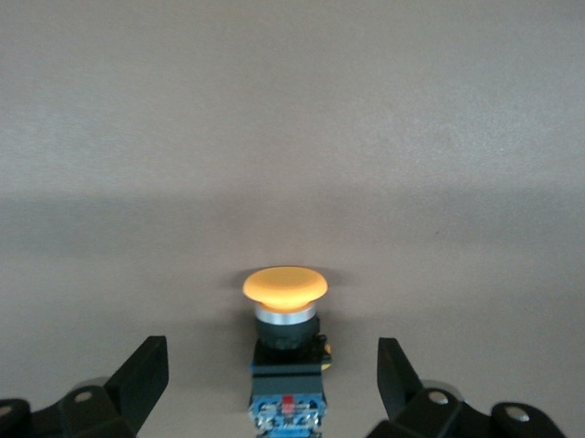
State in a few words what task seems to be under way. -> Picking up or pressing a push button
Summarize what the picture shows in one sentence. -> The picture shows an open black gripper with a yellow-capped push-button switch between its fingers, against a plain grey surface.
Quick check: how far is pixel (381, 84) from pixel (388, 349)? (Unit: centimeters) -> approx. 12.1 centimeters
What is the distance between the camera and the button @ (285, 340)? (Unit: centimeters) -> approx. 16.1 centimeters
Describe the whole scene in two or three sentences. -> A push-button switch with a yellow-orange mushroom-shaped cap, a silver collar and a dark body with a blue section lies on a plain grey surface. Two black gripper fingers reach in from the lower left and lower right, on either side of the switch. The rest of the surface is empty, with a soft, darker band of shadow across it.
